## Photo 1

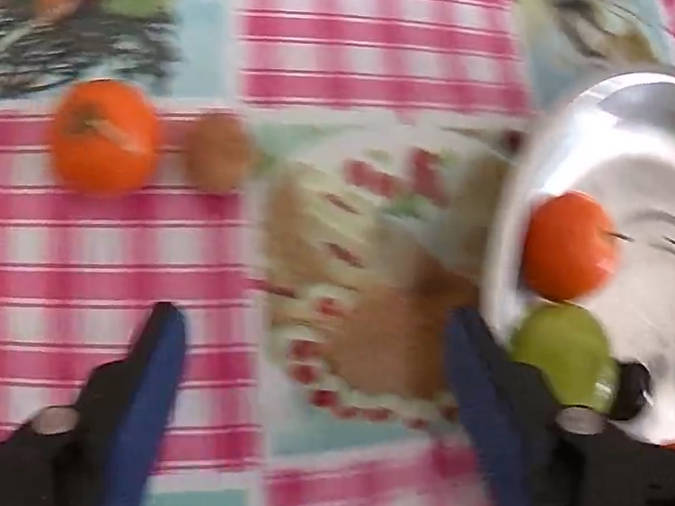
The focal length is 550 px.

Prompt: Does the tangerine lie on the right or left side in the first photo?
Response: left

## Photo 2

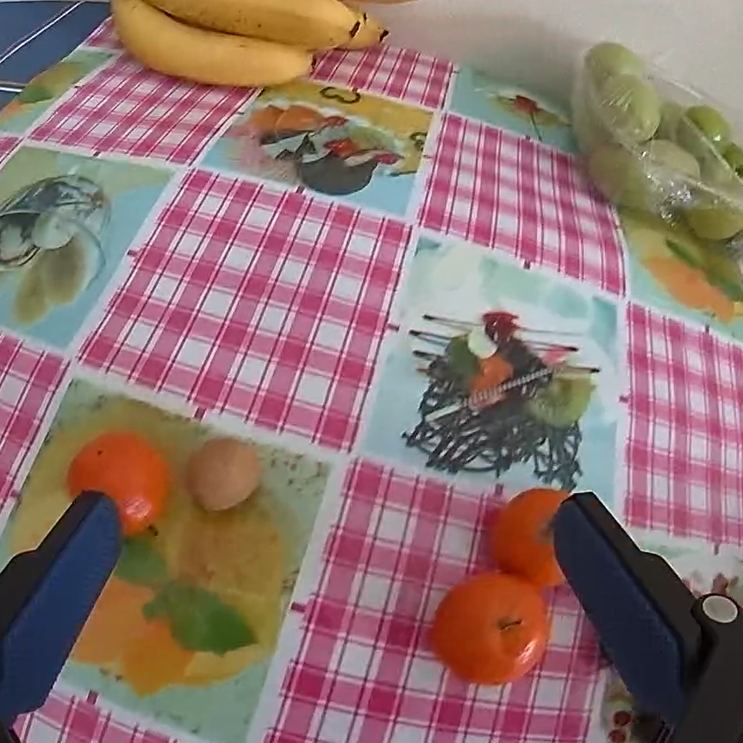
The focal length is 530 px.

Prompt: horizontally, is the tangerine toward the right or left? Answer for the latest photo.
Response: left

